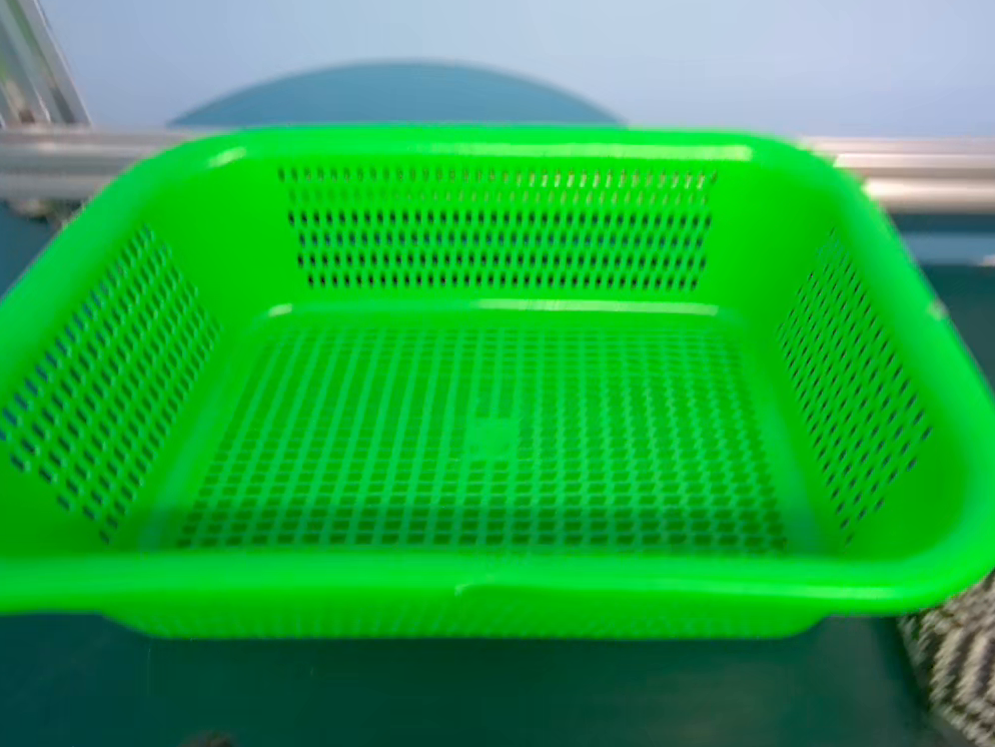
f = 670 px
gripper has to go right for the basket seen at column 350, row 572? no
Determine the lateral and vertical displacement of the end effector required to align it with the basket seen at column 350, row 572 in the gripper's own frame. 6.0 cm to the left, 4.9 cm down
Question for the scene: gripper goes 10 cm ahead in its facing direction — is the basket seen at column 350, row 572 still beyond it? no
